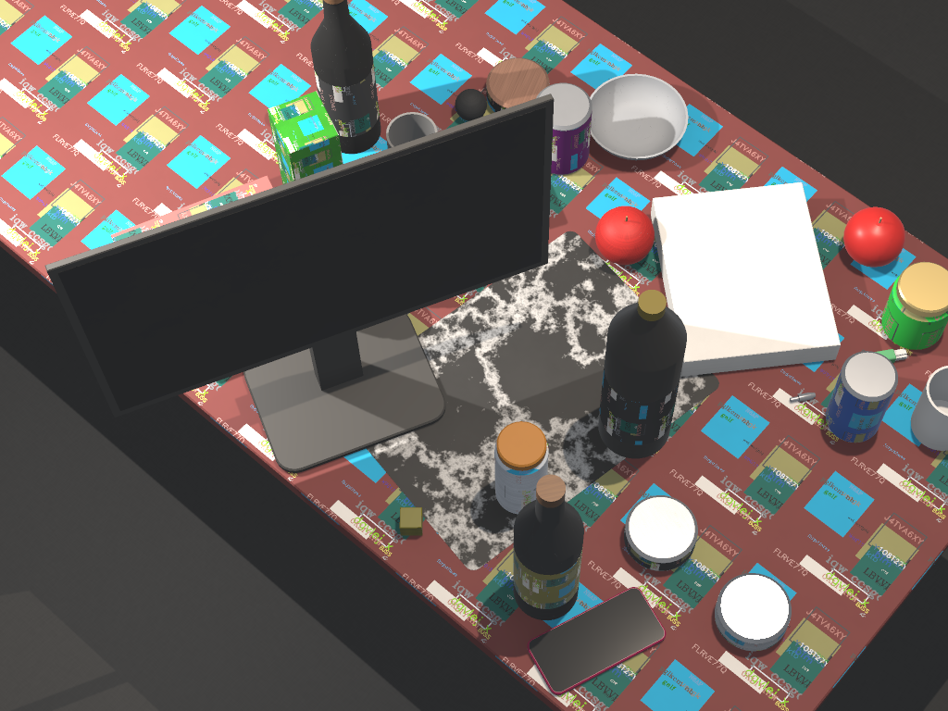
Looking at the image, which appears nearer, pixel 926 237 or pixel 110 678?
pixel 110 678

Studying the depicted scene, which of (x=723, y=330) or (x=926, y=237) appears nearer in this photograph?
(x=723, y=330)

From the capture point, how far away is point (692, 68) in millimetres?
3307

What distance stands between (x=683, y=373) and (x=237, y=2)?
2.751 feet

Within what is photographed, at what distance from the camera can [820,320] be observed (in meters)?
2.171

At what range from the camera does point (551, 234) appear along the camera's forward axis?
228.3 centimetres

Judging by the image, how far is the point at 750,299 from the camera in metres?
2.186

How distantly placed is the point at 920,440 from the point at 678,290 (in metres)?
0.346

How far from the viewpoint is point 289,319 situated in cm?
197.5

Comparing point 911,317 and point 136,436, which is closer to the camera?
point 911,317

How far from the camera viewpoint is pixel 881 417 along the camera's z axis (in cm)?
209.2

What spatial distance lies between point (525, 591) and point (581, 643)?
0.101 metres

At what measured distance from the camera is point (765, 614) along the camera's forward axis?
6.574ft

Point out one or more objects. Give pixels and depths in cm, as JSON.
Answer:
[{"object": "can", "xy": [515, 82], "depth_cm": 235.3}, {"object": "box", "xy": [744, 278], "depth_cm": 220.1}]

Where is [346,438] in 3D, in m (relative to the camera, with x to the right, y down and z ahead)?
(-0.155, 0.101, 2.142)

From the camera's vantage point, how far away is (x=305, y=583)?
2.848 m

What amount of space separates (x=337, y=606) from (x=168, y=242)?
3.921ft

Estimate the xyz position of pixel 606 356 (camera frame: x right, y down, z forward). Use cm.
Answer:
(14.9, 0.2, 197.6)
